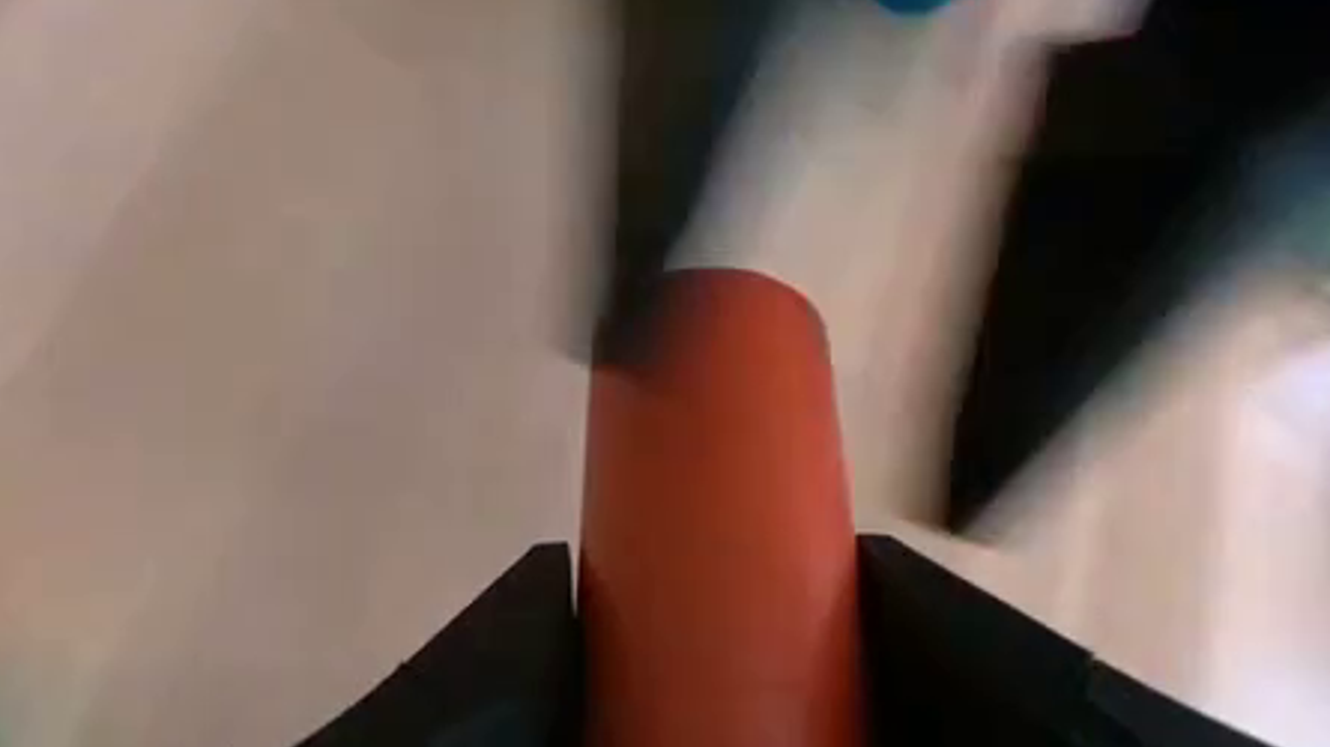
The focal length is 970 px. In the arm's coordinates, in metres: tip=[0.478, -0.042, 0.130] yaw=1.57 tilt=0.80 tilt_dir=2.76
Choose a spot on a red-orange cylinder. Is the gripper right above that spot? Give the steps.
Red-orange cylinder: pixel (718, 578)
Where the gripper would land: (696, 587)
Gap right in the picture ≈ -0.007 m (as if seen from straight overhead; perspective puts the point's pixel right of the landing spot)
Gap up in the picture ≈ -0.004 m
Picture right, in the arm's axes = (cos(yaw), sin(yaw)) = (cos(1.57), sin(1.57)) = (0.001, 1.000)
Picture up, in the arm's axes = (-sin(yaw), cos(yaw)) = (-1.000, 0.001)
Move = gap right × picture right + gap up × picture up = -0.007 × (0.001, 1.000) + (-0.004) × (-1.000, 0.001) = (0.004, -0.007) m
Goal = tip + move = (0.478, -0.042) + (0.004, -0.007) = (0.482, -0.049) m
Distance to move = √(0.004² + (-0.007)²) = 0.008 m
Lined up (within 0.02 m)? 0.008 < 0.02, so yes
